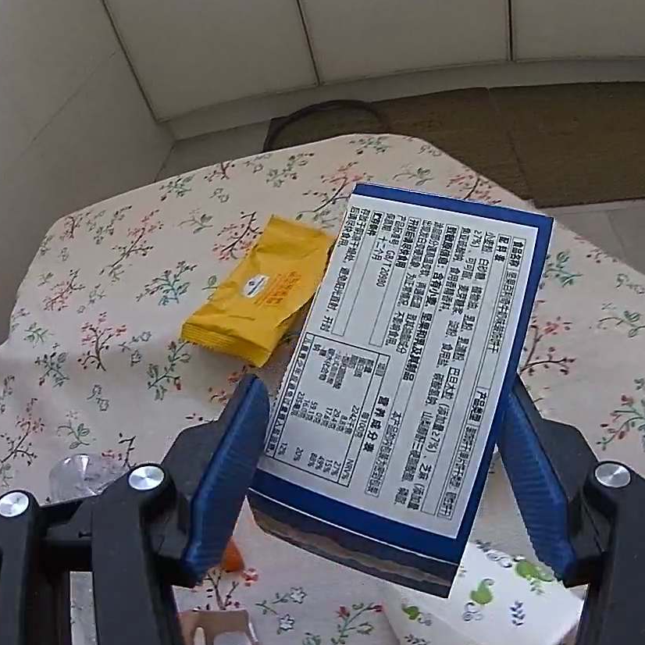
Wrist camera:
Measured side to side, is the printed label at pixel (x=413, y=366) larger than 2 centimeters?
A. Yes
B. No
A.
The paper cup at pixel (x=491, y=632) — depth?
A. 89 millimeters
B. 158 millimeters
B.
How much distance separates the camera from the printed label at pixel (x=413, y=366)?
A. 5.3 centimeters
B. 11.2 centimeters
B.
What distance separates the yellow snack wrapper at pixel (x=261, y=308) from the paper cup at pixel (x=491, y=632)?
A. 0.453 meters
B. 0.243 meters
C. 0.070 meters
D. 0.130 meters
B.
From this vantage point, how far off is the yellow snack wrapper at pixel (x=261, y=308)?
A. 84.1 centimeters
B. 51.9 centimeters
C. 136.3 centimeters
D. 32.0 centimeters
D.
